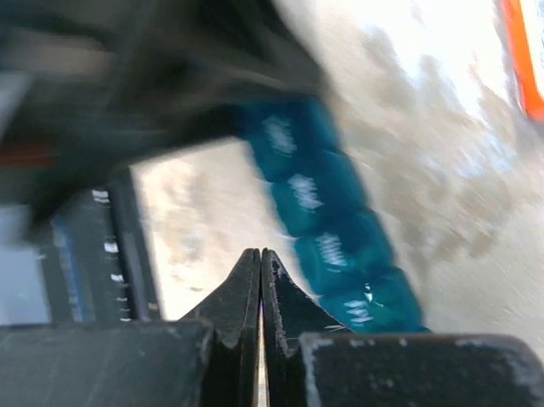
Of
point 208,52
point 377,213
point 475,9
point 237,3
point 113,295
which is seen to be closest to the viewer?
point 208,52

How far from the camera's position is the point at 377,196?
0.183 meters

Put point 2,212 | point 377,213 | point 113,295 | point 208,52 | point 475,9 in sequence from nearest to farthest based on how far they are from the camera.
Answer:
point 208,52 → point 475,9 → point 377,213 → point 113,295 → point 2,212

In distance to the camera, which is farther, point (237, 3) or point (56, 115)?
point (237, 3)

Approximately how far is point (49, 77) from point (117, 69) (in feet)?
0.042

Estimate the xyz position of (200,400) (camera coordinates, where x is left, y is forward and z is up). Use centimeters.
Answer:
(0.6, 3.4, -1.7)

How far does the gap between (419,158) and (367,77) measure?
4.3cm

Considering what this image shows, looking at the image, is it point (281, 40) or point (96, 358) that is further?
point (281, 40)

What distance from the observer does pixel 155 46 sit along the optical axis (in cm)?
8.7

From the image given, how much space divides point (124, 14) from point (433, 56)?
128 millimetres

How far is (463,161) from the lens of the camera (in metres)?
0.161

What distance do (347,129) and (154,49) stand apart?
117mm

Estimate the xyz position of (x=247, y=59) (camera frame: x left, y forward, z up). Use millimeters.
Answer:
(8, 133, 49)

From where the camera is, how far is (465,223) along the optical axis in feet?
0.536

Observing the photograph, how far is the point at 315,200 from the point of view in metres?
0.173

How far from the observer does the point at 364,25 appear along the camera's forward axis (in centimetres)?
17.6

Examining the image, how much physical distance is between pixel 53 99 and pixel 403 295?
14.4 cm

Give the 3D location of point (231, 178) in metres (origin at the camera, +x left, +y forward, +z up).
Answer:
(0.024, 0.228, 0.015)

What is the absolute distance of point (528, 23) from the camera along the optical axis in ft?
0.406

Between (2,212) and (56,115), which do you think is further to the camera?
(2,212)

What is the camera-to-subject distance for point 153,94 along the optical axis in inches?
3.84

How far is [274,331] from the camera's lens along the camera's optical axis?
74 mm

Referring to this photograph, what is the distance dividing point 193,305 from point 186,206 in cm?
6.7
